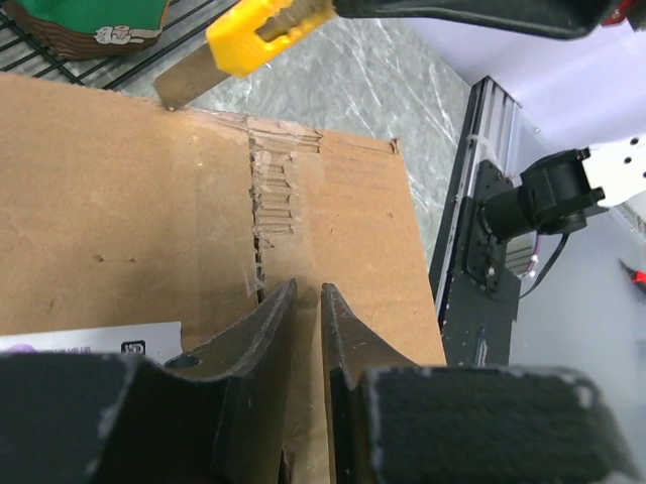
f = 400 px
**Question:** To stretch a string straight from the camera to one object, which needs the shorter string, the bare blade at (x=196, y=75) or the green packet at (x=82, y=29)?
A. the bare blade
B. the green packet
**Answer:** A.

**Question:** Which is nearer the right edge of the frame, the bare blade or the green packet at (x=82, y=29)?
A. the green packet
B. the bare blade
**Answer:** B.

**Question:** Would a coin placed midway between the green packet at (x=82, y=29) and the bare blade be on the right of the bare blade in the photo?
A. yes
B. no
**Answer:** B.

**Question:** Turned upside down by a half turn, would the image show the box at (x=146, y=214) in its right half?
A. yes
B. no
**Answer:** A.

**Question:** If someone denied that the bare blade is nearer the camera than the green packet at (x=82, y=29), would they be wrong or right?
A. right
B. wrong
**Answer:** B.

